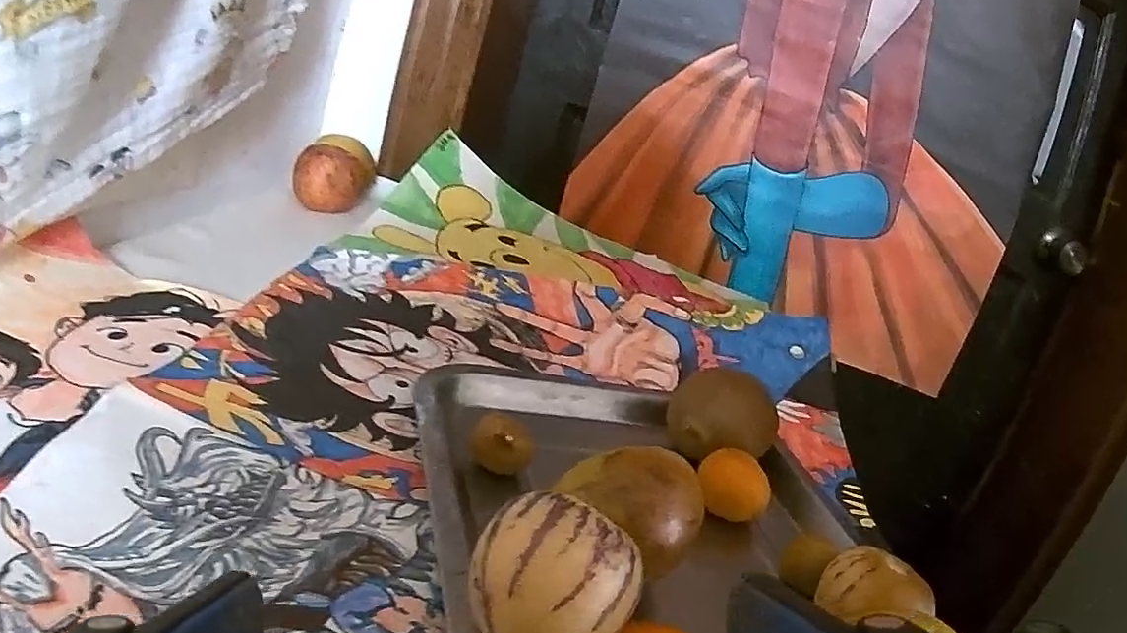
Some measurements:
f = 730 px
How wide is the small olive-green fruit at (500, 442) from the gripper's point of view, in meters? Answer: 0.029 meters
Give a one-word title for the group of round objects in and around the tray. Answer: Fruit
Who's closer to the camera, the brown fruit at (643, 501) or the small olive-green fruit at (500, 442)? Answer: the brown fruit
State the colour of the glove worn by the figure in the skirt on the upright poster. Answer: Bright blue
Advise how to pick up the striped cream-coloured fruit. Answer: Grip it gently around its sides so the skin doesn't bruise.
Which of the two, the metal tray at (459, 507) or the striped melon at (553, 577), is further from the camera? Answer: the metal tray
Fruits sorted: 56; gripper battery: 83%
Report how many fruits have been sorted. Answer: 56 fruits
